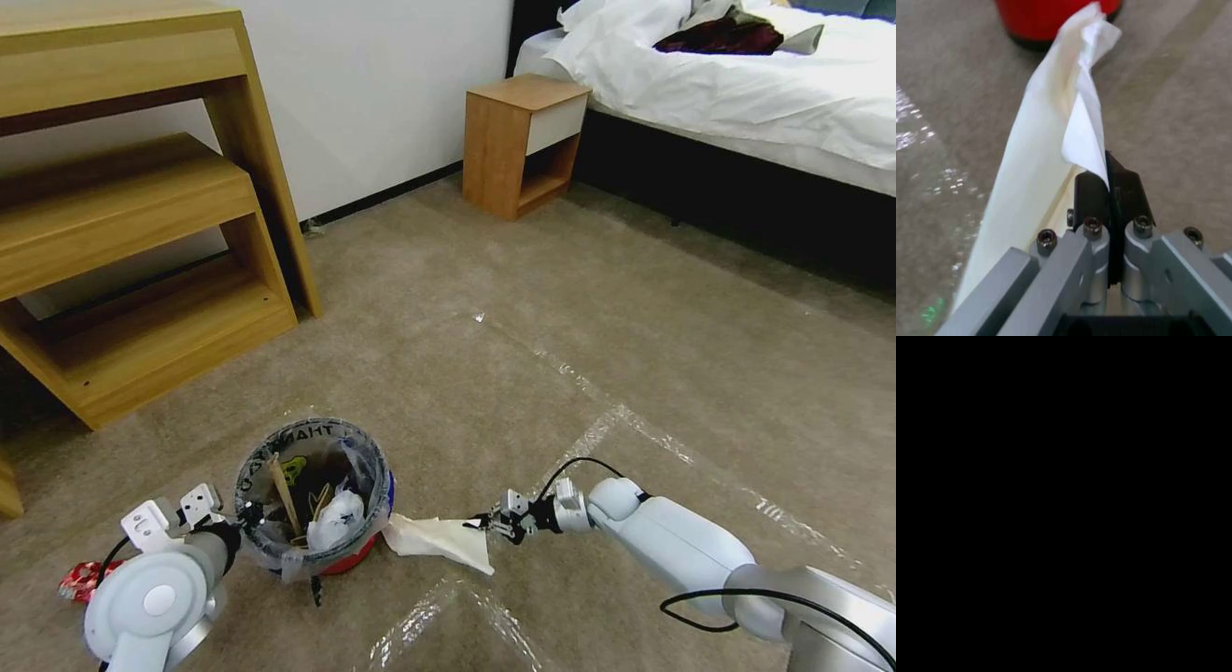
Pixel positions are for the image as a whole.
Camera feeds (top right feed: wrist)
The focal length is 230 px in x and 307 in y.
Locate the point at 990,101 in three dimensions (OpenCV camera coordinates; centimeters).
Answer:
(-9.4, -6.5, 30.0)

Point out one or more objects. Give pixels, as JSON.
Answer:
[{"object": "paper", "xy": [1045, 154]}]

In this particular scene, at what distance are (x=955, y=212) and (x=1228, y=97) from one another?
319mm

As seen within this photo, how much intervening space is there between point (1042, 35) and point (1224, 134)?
21.4 cm

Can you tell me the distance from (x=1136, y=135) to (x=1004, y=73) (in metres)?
0.196

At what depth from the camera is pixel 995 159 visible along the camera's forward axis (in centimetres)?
25.3

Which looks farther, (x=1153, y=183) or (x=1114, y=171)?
(x=1153, y=183)

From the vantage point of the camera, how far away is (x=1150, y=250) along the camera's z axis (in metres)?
0.086

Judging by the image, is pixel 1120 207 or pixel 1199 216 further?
pixel 1199 216

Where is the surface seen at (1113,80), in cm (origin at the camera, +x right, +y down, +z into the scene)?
(6.6, -8.7, 29.6)

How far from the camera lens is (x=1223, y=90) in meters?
0.266

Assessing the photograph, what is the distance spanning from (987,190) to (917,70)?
0.724ft

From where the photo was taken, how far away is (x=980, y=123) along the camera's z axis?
282mm

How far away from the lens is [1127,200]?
0.108 meters

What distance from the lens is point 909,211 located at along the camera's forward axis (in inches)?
9.13

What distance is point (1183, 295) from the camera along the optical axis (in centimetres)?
7.0

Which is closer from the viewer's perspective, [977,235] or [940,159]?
[977,235]

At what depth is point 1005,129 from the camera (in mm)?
273
